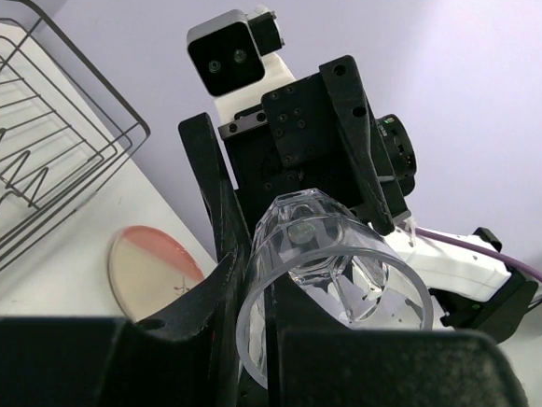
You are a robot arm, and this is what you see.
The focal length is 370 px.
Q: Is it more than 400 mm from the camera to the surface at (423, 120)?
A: Yes
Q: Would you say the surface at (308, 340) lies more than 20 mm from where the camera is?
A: Yes
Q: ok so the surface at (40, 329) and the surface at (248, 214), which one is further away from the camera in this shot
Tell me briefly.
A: The surface at (248, 214).
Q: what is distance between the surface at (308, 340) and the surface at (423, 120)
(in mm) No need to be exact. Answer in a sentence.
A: They're about 757 mm apart.
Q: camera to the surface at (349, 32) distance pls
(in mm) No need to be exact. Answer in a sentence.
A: The depth is 664 mm.
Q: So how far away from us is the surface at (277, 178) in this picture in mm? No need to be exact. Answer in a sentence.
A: That's 230 mm.
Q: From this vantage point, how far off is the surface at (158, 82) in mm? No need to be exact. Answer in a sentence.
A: It's about 726 mm away.
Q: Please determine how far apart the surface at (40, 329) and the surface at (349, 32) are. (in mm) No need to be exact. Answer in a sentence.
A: The distance is about 726 mm.
